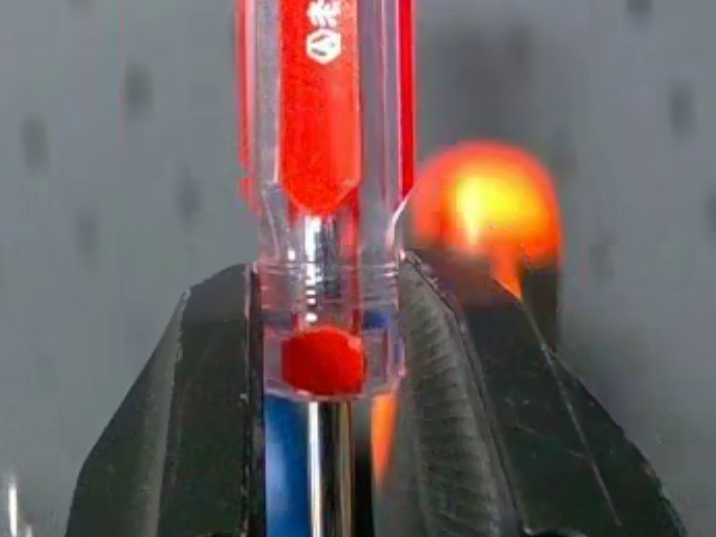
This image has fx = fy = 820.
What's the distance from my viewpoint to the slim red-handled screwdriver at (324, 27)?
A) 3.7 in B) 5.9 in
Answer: A) 3.7 in
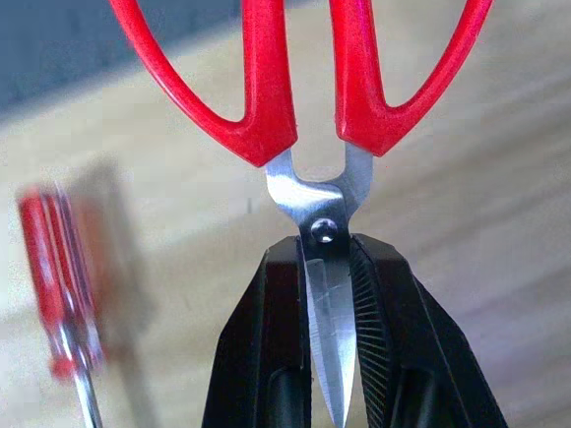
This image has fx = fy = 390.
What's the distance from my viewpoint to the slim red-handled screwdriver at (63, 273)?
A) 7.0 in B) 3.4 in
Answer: A) 7.0 in
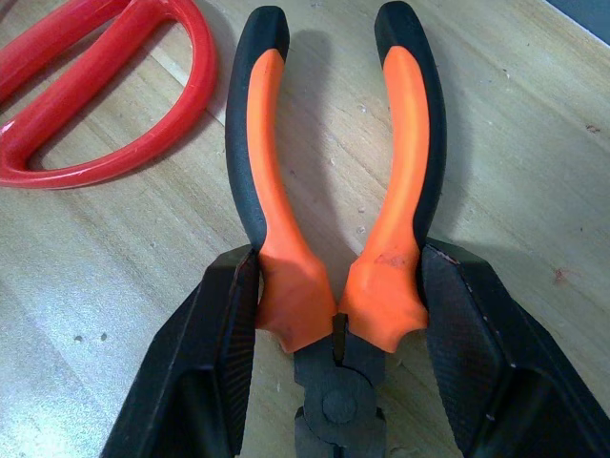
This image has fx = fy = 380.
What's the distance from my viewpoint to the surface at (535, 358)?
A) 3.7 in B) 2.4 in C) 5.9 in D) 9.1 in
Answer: B) 2.4 in
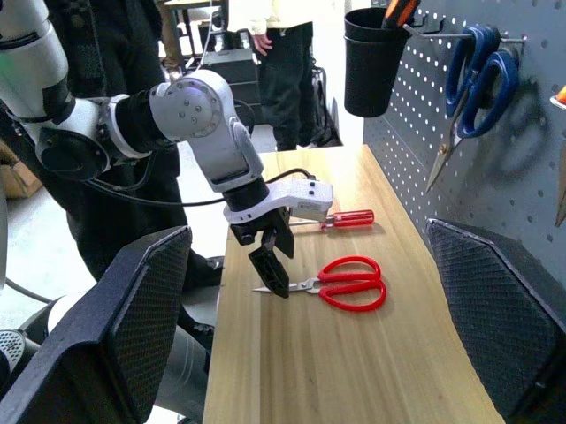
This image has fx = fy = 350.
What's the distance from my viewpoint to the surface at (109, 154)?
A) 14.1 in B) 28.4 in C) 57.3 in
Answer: A) 14.1 in
